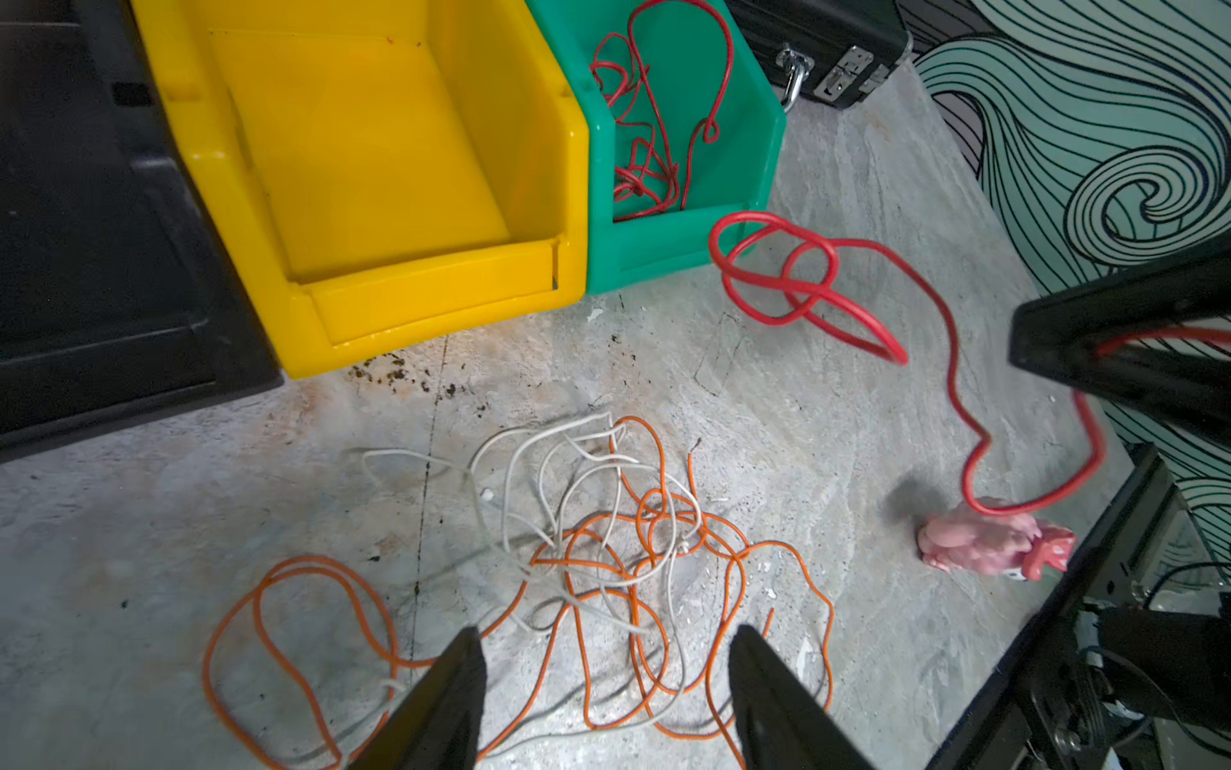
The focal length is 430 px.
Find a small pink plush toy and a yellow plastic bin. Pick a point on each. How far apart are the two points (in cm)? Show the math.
Small pink plush toy: pixel (972, 541), depth ≈ 24.2 cm
Yellow plastic bin: pixel (382, 135), depth ≈ 21.2 cm
Offset across the image ≈ 37.2 cm
Depth offset = 24.2 - 21.2 = 3.0 cm
Total distance = √(offset across the image² + depth offset²) = √(37.2² + 3.0²) = 37.3 cm
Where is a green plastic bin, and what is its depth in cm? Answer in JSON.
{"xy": [638, 249], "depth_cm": 20.7}
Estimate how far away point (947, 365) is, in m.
0.359
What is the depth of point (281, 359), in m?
0.141
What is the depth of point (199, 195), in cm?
11.3
